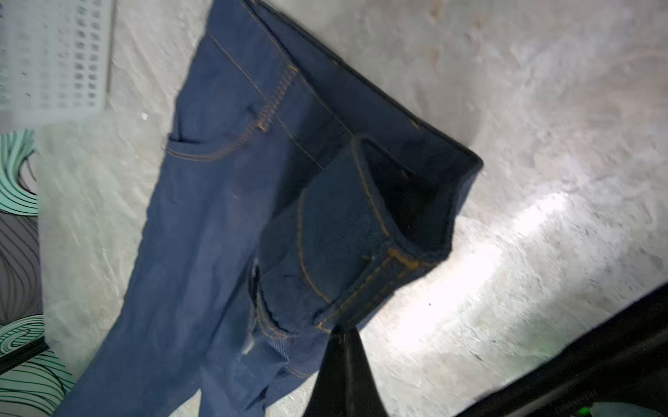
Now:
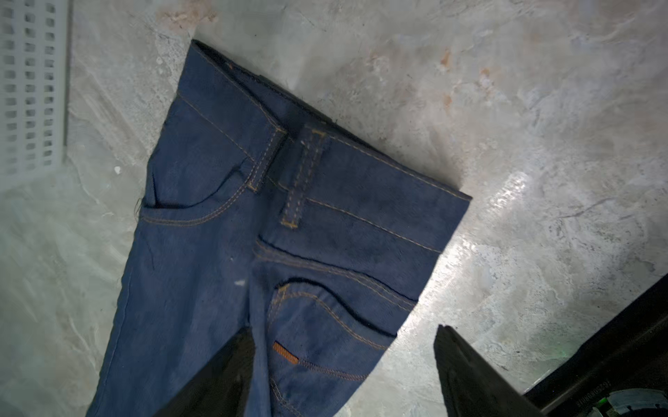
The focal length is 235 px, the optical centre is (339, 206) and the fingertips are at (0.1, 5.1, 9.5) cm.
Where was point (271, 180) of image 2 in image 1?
[279, 120]
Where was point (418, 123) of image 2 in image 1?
[404, 80]
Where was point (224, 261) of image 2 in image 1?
[230, 199]
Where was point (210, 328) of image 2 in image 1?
[213, 266]
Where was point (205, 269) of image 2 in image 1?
[213, 204]
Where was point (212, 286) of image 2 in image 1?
[218, 222]
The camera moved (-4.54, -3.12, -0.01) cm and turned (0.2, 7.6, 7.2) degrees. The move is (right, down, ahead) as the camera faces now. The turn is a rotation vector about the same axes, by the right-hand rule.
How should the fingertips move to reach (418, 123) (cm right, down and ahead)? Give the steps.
Same point in image 1: (404, 80)
Lens distortion: small
Without the rotation = (404, 80) rotated by (-0.2, -7.6, -7.2) degrees = (356, 79)
Parallax in x = 356 − 418 = -62 px
Pixels from centre = 356 − 339 = 17 px
Depth = (focal length × move right − pixels from centre × move ahead) / parallax = (235 × (-4.54) − 17 × (-0.01)) / (-62) = (-1066.9 − (-0.17)) / (-62) = -1066.73 / (-62) = 17.2 cm
Right of the camera ≈ 5.9 cm
Down from the camera ≈ -5.7 cm
From the fingertips = (right, down, depth) − fingertips = (5.9, -5.7, 17.2) − (0.1, 5.1, 9.5) = (5.8, -10.8, 7.7) cm
Would the fingertips close on that exact spot? no
